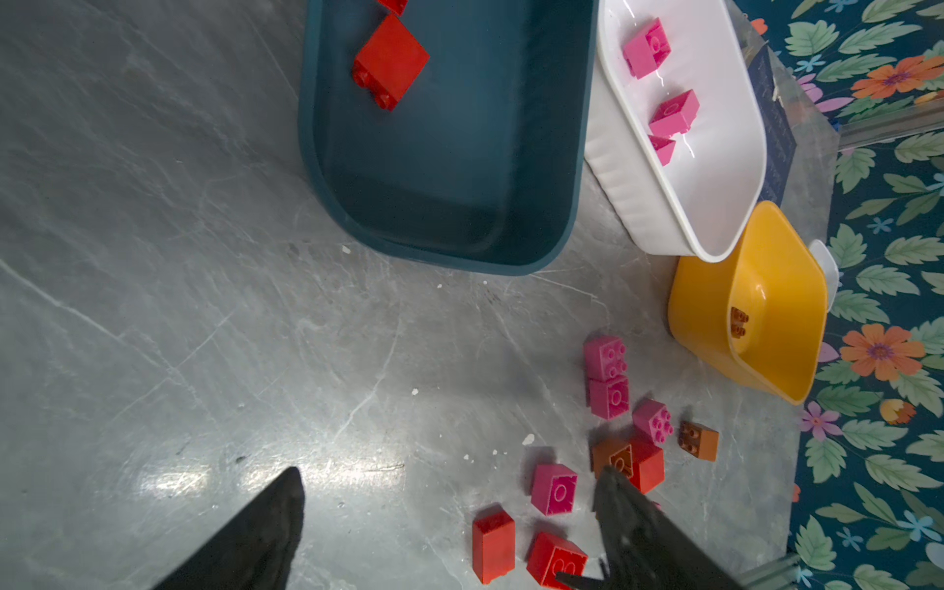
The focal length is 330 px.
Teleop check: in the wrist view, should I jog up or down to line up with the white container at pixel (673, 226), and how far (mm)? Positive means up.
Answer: 12
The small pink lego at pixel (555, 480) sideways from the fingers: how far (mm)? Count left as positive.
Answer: -82
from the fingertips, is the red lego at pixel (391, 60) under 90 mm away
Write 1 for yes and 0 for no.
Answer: 0
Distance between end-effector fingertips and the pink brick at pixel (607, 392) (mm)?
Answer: 244
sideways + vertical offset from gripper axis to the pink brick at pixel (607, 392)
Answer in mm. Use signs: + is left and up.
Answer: -135, -118
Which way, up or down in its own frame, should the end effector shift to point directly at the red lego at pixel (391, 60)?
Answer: up
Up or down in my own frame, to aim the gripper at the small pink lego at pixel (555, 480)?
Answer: down
